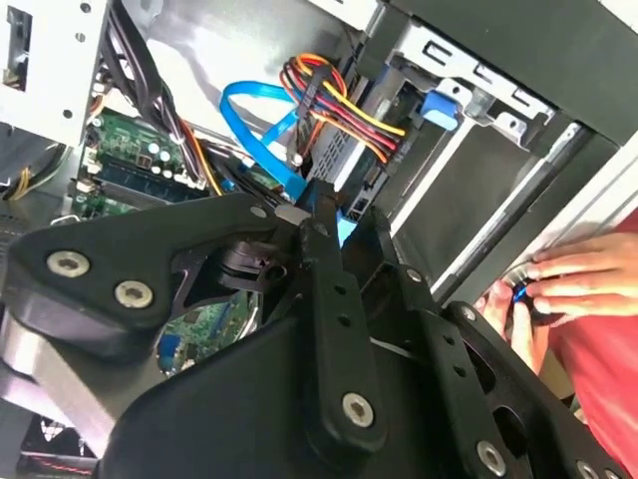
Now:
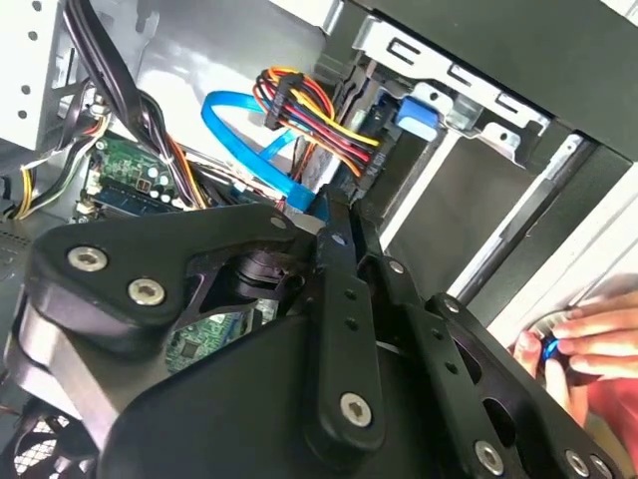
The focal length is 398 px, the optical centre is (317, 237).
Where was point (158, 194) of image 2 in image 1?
[159, 169]
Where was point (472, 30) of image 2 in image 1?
[499, 35]
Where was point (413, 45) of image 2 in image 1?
[446, 48]
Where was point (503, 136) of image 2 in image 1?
[513, 123]
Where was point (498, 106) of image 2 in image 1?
[513, 100]
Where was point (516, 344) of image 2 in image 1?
[490, 292]
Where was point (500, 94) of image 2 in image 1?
[517, 90]
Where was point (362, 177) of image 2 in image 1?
[389, 163]
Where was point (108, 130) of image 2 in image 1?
[105, 107]
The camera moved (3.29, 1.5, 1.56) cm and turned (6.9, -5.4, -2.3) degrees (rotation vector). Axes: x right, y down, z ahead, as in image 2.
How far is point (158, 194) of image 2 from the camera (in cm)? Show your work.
Match in image 1: (159, 169)
Lens distortion: small
With the camera's turn undone = (159, 169) rotated by (-6.9, 5.4, 2.3) degrees = (205, 214)
Disparity in x = 205 − 158 = 47 px
Pixels from centre = 205 − 317 = -112 px
Depth = (focal length × move right − pixels from centre × move ahead) ÷ disparity = (398 × 3.29 − (-112) × 1.56) ÷ 47 = (1309.42 − (-174.72)) ÷ 47 = 1484.14 ÷ 47 = 31.6 cm
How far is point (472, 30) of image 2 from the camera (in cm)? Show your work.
Match in image 1: (499, 35)
Lens distortion: small
With the camera's turn undone = (499, 35) rotated by (-6.9, 5.4, 2.3) degrees = (543, 92)
Disparity in x = 543 − 472 = 71 px
Pixels from centre = 543 − 317 = 226 px
Depth = (focal length × move right − pixels from centre × move ahead) ÷ disparity = (398 × 3.29 − 226 × 1.56) ÷ 71 = (1309.42 − 352.56) ÷ 71 = 956.86 ÷ 71 = 13.5 cm
